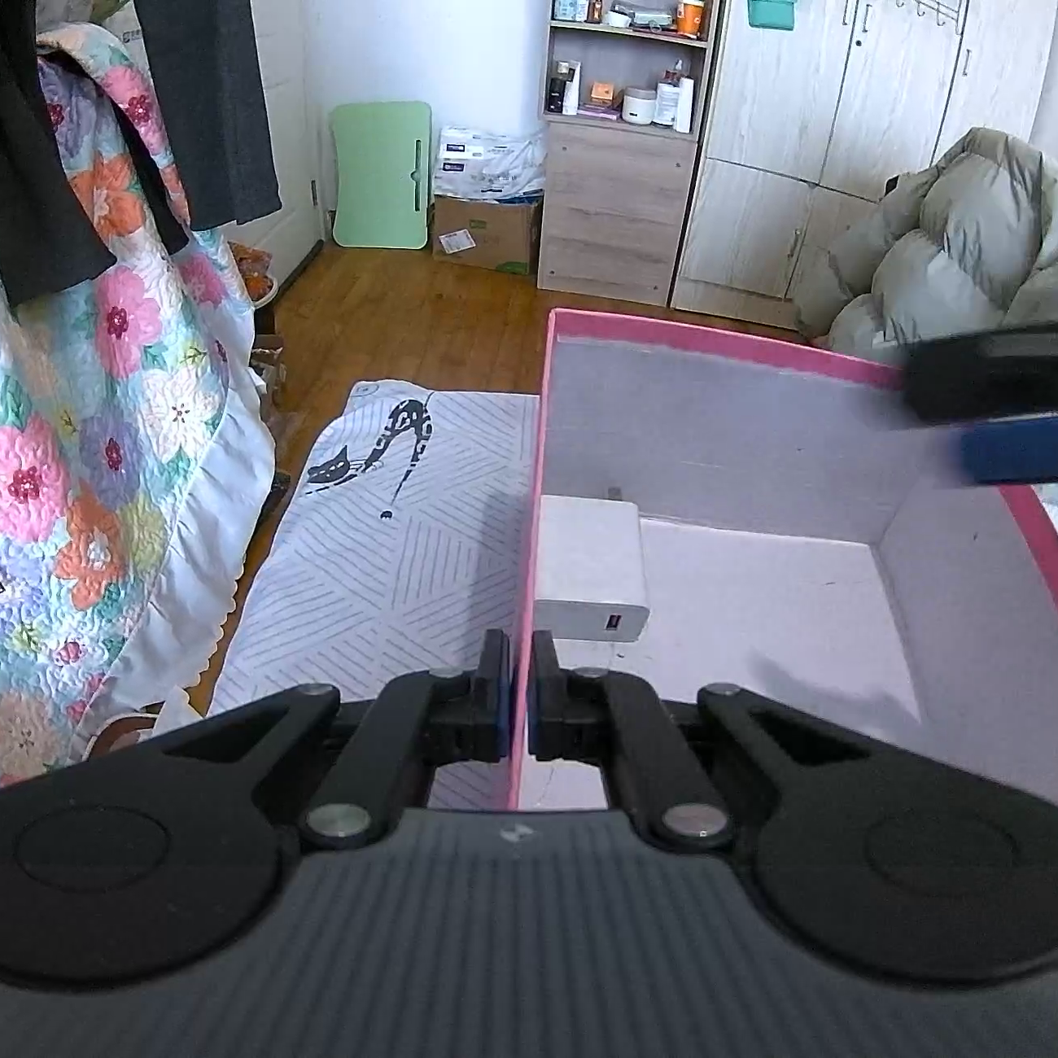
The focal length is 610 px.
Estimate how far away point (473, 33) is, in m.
1.57
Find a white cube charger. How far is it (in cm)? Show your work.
Position in the image: (588, 541)
Edges: (589, 640), (597, 499)
Size in the image = √((597 − 589)² + (640 − 499)²) = 141 px
Real size ≈ 6.2 cm
Depth = focal length × real size ÷ size in the image = 610 × 6.2 ÷ 141 = 26.8 cm
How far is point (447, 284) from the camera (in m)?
1.99
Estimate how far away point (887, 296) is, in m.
0.84
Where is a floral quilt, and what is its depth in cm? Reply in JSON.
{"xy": [59, 424], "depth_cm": 62.8}
